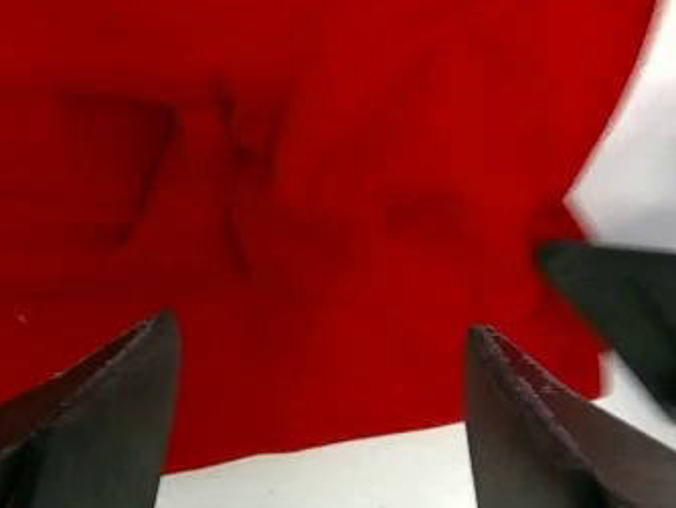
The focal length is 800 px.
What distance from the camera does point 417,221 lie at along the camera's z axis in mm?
294

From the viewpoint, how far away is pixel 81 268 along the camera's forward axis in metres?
0.233

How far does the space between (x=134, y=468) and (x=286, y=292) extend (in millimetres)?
156

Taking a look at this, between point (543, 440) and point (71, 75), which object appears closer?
point (543, 440)

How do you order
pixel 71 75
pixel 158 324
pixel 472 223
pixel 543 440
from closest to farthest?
pixel 543 440 → pixel 158 324 → pixel 71 75 → pixel 472 223

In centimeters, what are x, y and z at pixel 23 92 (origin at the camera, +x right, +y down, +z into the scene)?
(-8.4, -4.3, 21.2)

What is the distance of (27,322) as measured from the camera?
0.227 meters

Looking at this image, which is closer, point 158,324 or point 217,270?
point 158,324

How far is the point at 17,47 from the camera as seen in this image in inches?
8.21

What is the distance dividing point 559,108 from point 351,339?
12.0cm

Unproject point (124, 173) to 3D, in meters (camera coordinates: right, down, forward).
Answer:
(-0.062, -0.024, 0.233)

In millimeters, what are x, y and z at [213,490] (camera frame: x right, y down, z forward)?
(-44, 84, 282)

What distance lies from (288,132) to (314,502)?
0.147m

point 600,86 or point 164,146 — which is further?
point 600,86

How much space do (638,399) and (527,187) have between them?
0.181m

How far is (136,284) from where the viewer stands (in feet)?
0.797

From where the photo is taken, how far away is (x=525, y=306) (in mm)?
328

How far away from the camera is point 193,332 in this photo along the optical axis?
0.845 feet

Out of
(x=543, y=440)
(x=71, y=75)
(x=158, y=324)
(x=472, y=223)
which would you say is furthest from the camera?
(x=472, y=223)

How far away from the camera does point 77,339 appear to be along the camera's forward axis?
0.779ft

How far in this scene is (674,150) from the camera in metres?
0.406

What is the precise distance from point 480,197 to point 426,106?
0.132 feet
